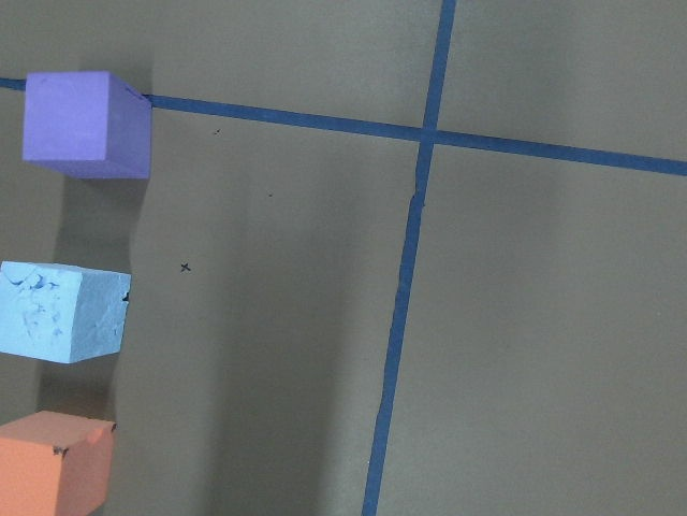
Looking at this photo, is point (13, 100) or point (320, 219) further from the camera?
point (13, 100)

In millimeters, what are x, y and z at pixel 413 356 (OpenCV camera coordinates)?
(50, 72, 359)

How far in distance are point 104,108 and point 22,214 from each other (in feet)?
0.440

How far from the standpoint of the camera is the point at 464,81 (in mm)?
364

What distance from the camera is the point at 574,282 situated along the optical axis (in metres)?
0.351

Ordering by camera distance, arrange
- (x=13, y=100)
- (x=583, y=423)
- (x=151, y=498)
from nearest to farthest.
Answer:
(x=583, y=423), (x=151, y=498), (x=13, y=100)

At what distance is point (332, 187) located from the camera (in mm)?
369

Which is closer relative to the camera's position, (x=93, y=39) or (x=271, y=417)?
(x=271, y=417)

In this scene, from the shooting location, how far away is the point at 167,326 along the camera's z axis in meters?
0.377

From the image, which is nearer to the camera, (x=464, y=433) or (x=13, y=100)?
(x=464, y=433)

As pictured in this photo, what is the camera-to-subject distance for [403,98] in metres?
0.367

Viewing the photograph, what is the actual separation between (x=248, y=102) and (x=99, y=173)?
0.122m

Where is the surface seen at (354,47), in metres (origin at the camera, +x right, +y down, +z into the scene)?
(0.007, -0.156, 0.372)

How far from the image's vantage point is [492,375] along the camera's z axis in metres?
0.354

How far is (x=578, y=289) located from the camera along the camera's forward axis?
351mm

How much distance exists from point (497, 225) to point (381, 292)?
3.81 inches

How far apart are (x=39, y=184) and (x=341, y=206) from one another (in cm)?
24.1

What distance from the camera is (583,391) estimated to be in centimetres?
34.8

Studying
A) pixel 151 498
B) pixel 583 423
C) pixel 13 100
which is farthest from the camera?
pixel 13 100

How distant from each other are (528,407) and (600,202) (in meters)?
0.154

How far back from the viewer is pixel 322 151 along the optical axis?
371 mm

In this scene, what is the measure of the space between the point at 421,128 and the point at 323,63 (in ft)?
0.291

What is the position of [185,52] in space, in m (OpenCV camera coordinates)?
(-0.124, -0.158, 0.384)
